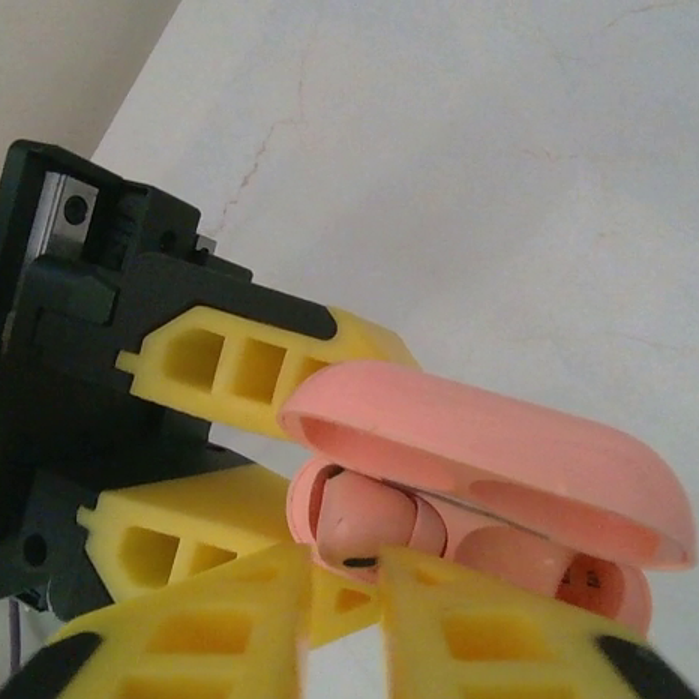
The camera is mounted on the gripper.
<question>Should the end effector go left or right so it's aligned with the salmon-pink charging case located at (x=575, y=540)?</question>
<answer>right</answer>
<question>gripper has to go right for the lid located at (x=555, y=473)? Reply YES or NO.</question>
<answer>YES</answer>
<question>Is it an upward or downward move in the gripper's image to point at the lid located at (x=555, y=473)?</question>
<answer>up</answer>
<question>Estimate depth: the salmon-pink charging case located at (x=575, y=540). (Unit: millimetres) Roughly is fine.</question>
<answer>approximately 82 mm</answer>
